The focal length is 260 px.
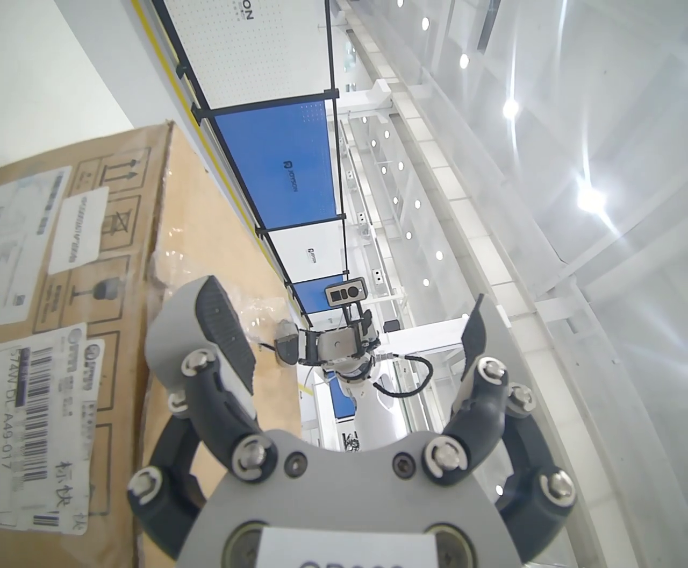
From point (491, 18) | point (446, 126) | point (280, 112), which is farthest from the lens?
point (446, 126)

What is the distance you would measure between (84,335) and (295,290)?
4.518 meters

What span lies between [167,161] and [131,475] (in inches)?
6.16

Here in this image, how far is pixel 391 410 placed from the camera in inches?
16.85

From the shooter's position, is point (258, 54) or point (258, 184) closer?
point (258, 54)

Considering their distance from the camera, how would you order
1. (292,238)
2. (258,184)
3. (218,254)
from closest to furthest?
(218,254)
(258,184)
(292,238)

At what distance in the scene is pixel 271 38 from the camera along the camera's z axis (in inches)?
65.50

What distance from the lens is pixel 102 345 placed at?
4.11 inches

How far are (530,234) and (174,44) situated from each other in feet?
16.961

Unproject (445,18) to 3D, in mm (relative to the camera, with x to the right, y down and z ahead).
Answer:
(1837, -5177, 4619)

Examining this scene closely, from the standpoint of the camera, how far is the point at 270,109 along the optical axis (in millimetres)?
2066

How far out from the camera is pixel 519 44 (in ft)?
11.964

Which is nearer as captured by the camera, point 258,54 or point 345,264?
point 258,54

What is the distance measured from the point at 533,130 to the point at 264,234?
4.417m

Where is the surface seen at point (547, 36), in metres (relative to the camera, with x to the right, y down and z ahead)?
(2.791, -3.531, 3.231)

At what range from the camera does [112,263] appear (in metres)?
0.118

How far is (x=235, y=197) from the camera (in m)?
2.658

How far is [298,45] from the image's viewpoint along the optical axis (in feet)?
5.651

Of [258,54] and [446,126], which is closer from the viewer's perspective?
[258,54]

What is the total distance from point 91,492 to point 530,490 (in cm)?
14.5

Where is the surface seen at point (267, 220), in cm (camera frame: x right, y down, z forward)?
(-100.7, -77.9, 310.9)

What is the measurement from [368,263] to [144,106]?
5.790 meters

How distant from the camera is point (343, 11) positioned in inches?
276.28
